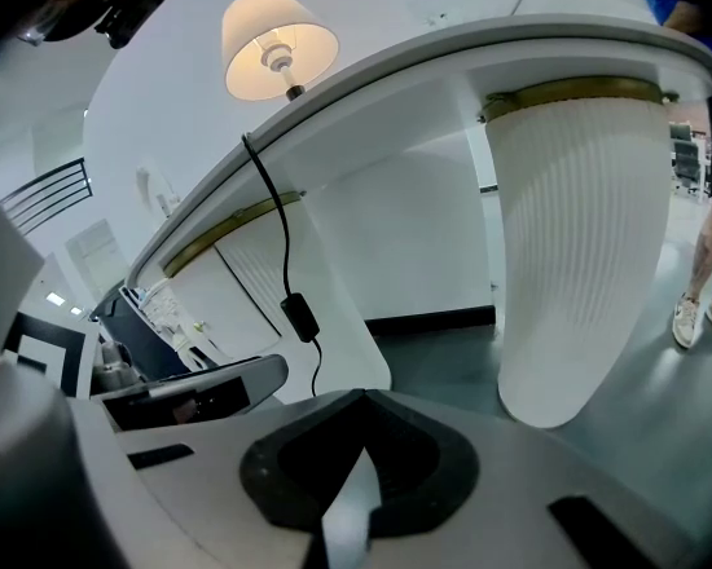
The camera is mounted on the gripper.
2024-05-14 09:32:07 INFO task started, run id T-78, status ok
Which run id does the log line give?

The run id is T-78.

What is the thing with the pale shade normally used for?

Lighting a room

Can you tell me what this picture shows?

A wide-angle view from a gripper shows a white table with ribbed white legs, a lit lamp on top and a dark cable hanging over its edge, with part of a person at the right.

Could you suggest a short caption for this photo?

Gripper near a white table

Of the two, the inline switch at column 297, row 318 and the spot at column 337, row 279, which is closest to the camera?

The inline switch at column 297, row 318.

